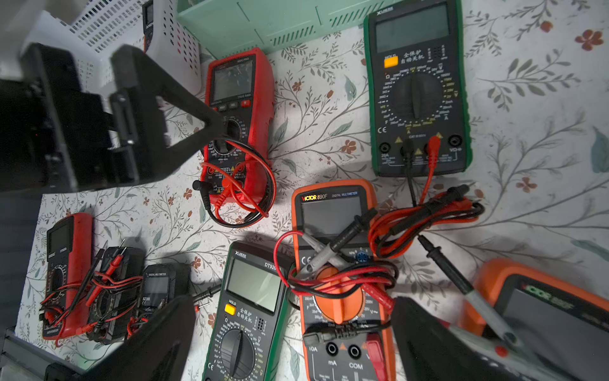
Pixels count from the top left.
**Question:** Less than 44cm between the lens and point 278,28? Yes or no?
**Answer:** Yes.

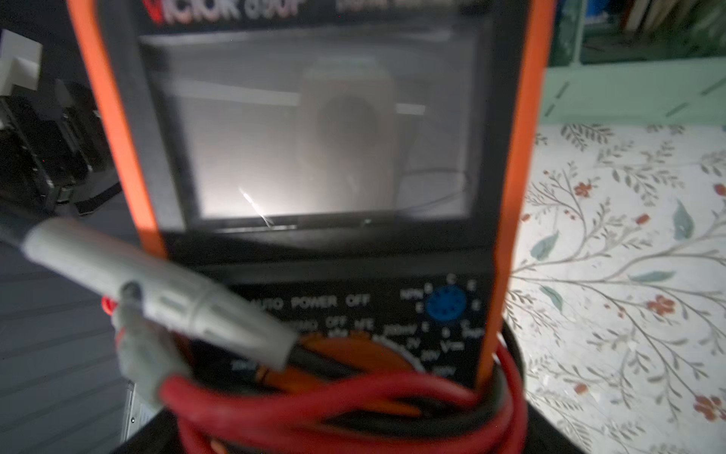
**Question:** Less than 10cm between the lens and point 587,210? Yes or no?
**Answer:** No.

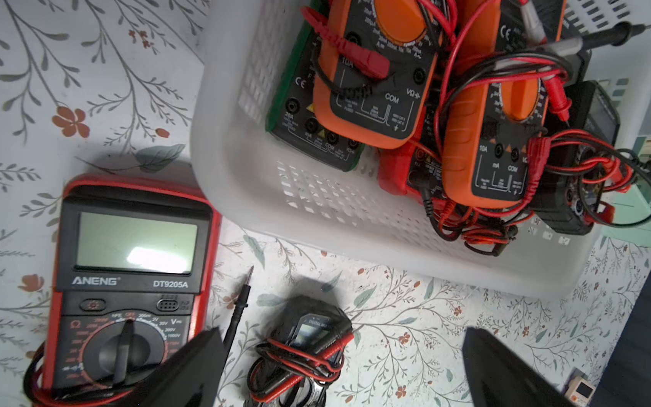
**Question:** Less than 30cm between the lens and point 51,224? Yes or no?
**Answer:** Yes.

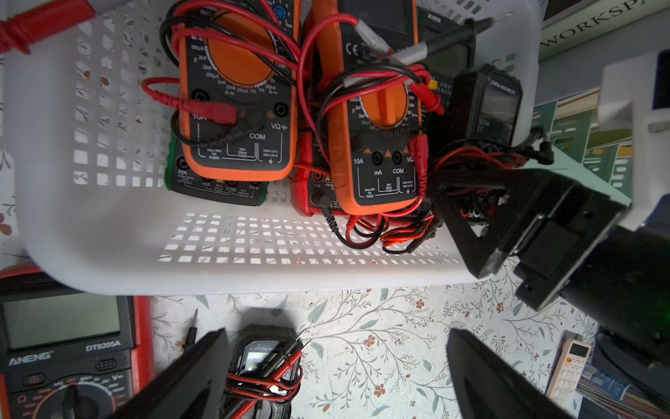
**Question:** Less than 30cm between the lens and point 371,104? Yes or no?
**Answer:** Yes.

